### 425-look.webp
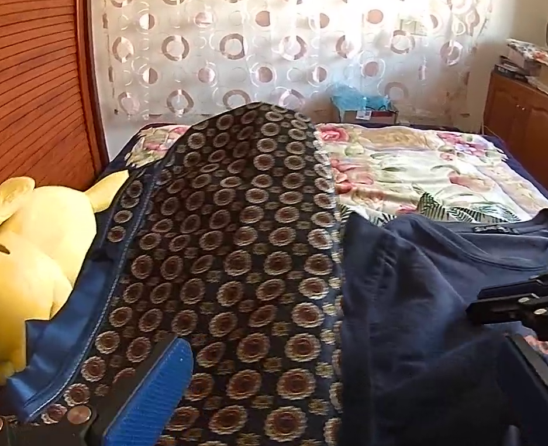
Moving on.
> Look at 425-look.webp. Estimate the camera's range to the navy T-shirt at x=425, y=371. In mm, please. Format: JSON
{"answer_mm": 182}
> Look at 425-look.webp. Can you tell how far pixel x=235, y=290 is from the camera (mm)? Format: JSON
{"answer_mm": 192}
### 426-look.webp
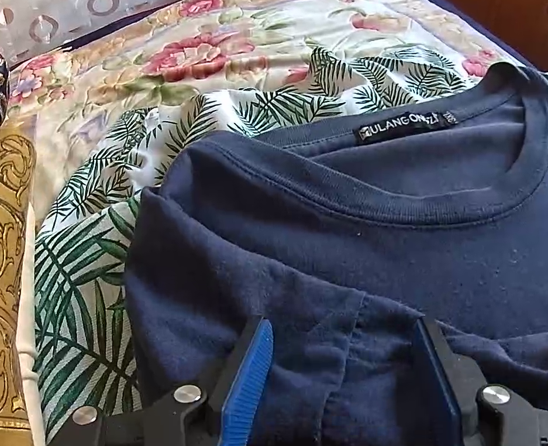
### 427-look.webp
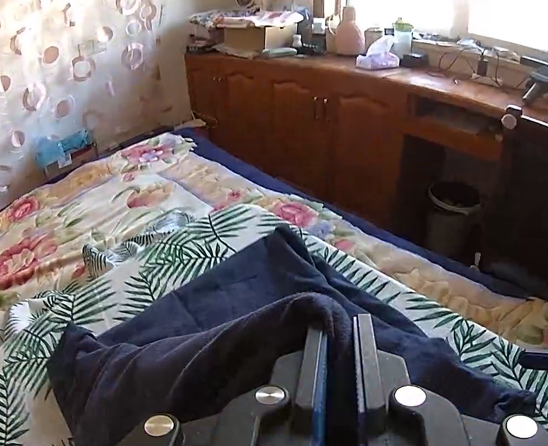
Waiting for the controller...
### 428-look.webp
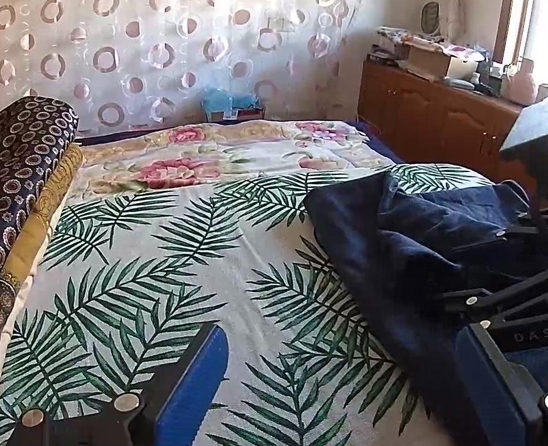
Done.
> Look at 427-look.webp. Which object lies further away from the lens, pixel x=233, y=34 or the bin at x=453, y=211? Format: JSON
{"answer": "pixel x=233, y=34"}
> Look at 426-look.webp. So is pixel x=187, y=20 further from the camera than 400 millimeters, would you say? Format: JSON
{"answer": true}
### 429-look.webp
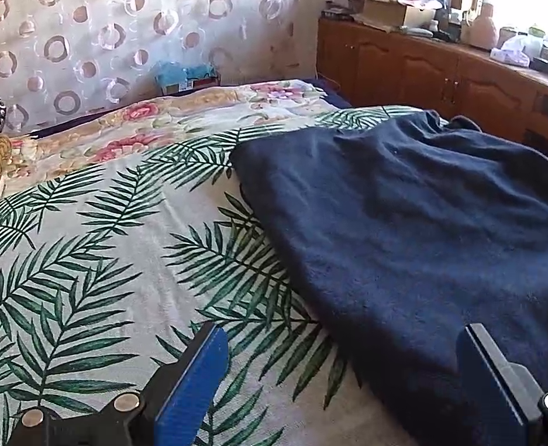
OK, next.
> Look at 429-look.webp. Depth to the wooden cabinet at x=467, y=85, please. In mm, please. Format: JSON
{"answer_mm": 1210}
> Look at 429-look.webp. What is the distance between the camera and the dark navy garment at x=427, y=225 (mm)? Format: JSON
{"answer_mm": 214}
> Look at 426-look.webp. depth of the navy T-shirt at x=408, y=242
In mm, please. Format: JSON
{"answer_mm": 134}
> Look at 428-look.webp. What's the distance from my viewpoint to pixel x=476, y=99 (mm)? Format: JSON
{"answer_mm": 1319}
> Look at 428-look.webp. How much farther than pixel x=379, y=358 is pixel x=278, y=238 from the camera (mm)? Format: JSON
{"answer_mm": 103}
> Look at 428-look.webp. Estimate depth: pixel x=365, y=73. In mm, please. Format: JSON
{"answer_mm": 2051}
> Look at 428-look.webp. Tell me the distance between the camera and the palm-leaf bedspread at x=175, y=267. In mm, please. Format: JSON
{"answer_mm": 264}
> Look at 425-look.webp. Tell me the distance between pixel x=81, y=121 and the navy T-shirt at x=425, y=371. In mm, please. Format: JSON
{"answer_mm": 1097}
